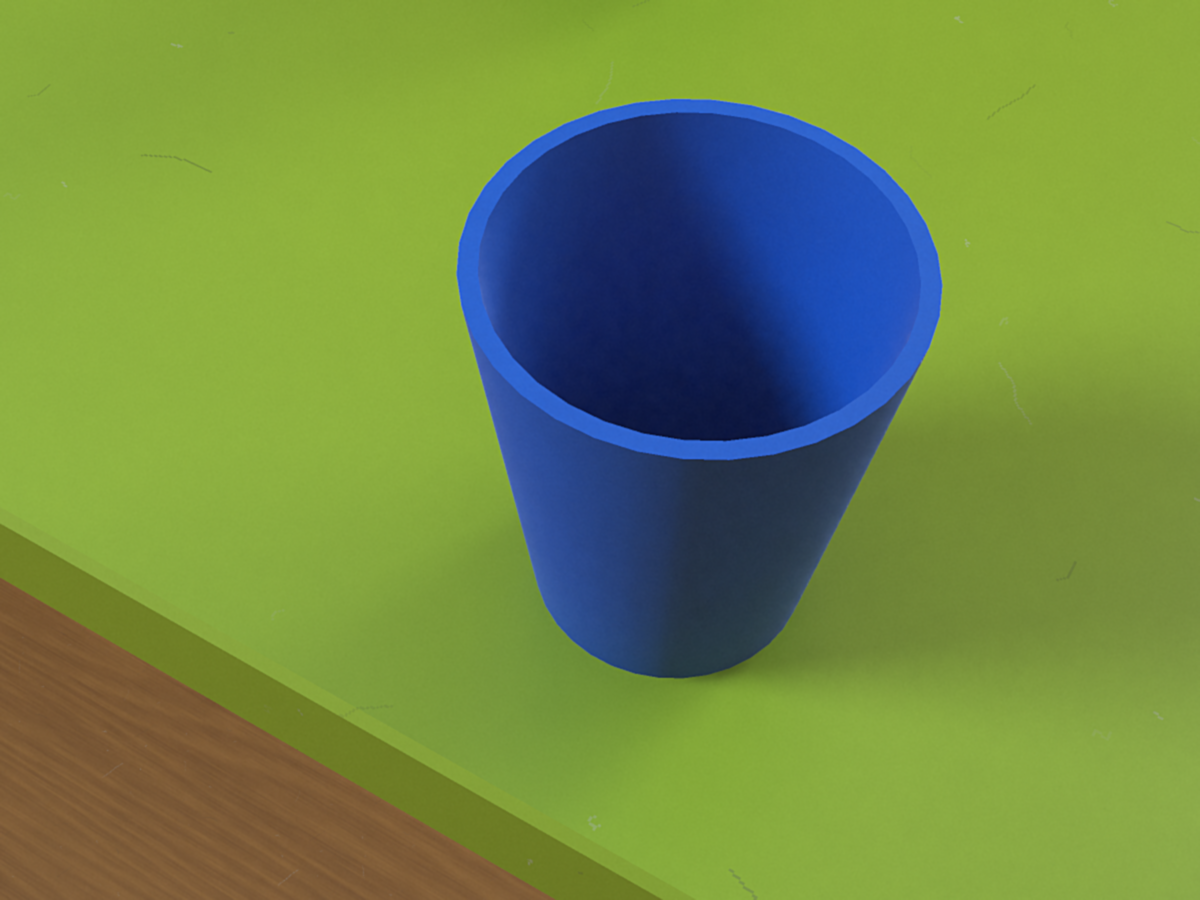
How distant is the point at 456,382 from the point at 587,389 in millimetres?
41

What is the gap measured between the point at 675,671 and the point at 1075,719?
2.68 inches

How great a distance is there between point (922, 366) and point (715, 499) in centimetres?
11.4

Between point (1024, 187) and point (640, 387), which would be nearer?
point (640, 387)

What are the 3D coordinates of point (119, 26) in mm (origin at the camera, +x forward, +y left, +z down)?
(384, 110, -97)

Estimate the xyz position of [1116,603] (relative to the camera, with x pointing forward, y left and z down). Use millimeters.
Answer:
(299, -92, 27)

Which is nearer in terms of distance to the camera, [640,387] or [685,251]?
[685,251]

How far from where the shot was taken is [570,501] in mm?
242

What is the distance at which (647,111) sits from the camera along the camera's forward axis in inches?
10.15

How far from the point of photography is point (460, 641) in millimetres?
291

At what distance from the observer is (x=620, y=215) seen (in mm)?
270

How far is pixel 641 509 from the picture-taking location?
23.4 centimetres

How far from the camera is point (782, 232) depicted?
0.883 feet

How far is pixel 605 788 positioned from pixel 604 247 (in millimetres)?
88

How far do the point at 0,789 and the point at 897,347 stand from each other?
1.188 m

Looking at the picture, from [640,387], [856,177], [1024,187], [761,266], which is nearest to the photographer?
[856,177]

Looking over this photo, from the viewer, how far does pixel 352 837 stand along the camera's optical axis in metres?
1.269

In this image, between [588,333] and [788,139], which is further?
[588,333]

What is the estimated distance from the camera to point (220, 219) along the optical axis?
1.146 ft

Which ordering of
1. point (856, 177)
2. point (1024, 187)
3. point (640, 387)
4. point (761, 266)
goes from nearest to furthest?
point (856, 177)
point (761, 266)
point (640, 387)
point (1024, 187)

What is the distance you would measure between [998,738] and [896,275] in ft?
0.278

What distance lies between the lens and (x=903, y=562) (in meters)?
0.303

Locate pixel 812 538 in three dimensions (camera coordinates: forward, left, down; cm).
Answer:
(25.5, -3.2, 1.3)
